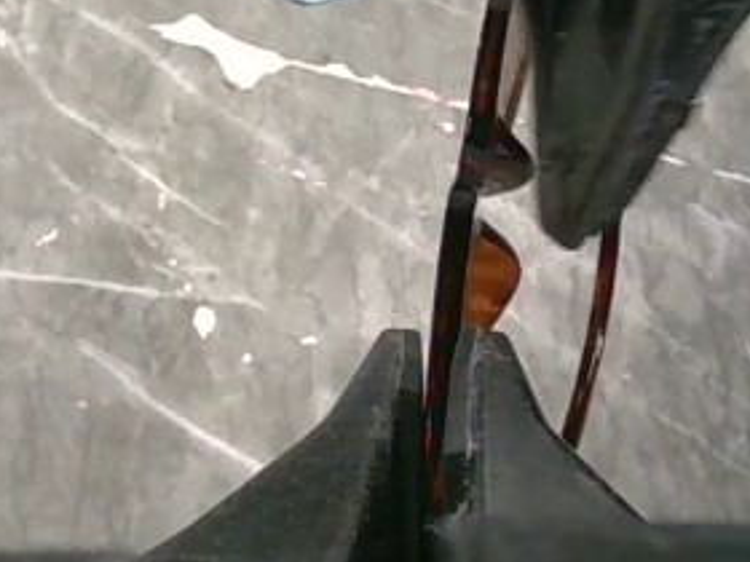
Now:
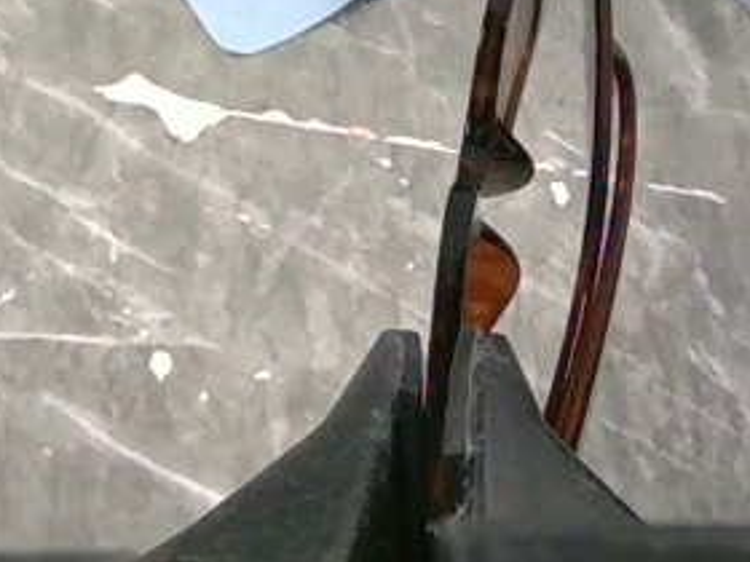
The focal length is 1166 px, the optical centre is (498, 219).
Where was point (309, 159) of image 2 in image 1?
[369, 117]
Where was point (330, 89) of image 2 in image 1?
[395, 46]
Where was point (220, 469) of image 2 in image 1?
[260, 436]
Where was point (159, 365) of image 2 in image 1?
[202, 321]
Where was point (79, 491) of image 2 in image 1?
[112, 447]
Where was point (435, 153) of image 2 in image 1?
hidden
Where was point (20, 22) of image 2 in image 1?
out of view
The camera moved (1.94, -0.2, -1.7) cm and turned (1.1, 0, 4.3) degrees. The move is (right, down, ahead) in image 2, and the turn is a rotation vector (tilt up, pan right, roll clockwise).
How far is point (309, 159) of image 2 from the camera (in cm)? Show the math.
In image 1: (369, 117)
Lens distortion: small
Without the rotation = (369, 117) rotated by (-1.1, 0, -4.3) degrees = (363, 149)
Shift in x = 363 - 309 = 54 px
Pixels from centre = 363 - 498 = -135 px
Depth = (focal length × move right - pixels from centre × move ahead) / shift = (1166 × 1.94 - (-135) × (-1.7)) / 54 = (2262.04 - 229.5) / 54 = 2032.54 / 54 = 37.6 cm
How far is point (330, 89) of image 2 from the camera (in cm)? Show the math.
In image 1: (395, 46)
Lens distortion: small
Without the rotation = (395, 46) rotated by (-1.1, 0, -4.3) degrees = (383, 77)
Shift in x = 383 - 330 = 53 px
Pixels from centre = 383 - 498 = -115 px
Depth = (focal length × move right - pixels from centre × move ahead) / shift = (1166 × 1.94 - (-115) × (-1.7)) / 53 = (2262.04 - 195.5) / 53 = 2066.54 / 53 = 39.0 cm
